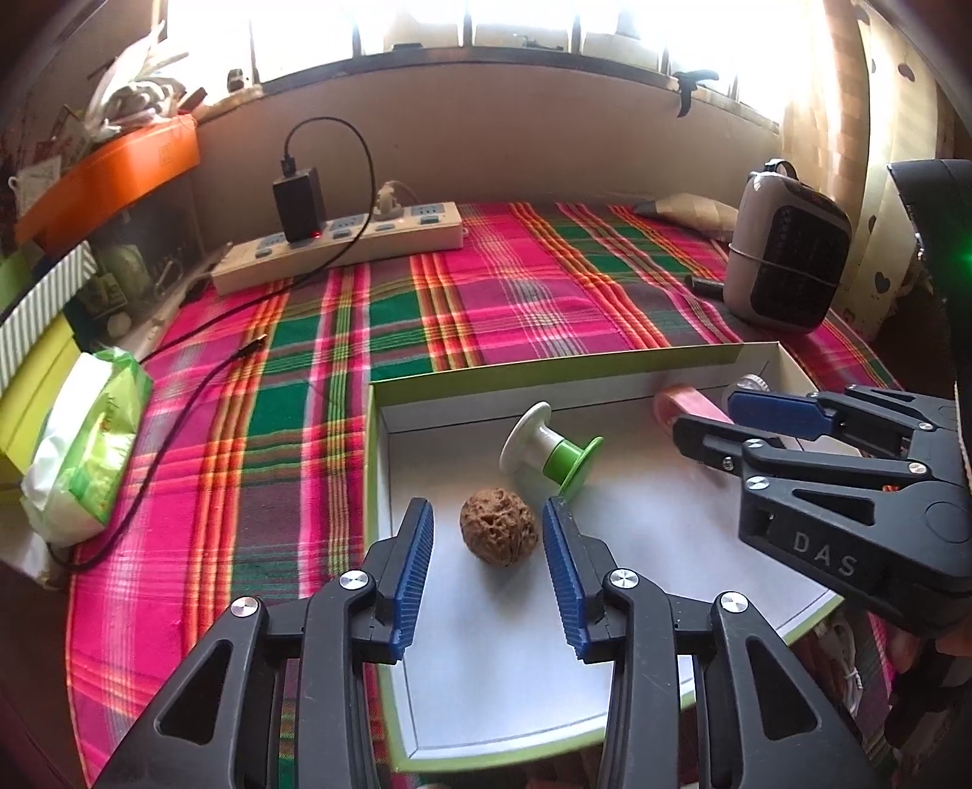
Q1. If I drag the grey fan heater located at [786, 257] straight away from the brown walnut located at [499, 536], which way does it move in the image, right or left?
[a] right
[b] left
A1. a

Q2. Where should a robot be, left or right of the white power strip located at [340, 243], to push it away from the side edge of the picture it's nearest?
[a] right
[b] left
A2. b

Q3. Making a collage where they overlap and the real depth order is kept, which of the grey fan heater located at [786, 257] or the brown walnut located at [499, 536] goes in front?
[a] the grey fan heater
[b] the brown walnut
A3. b

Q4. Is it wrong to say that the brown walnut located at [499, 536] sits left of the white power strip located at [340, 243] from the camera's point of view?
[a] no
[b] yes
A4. b

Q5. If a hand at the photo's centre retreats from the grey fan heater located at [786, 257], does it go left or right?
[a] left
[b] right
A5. a

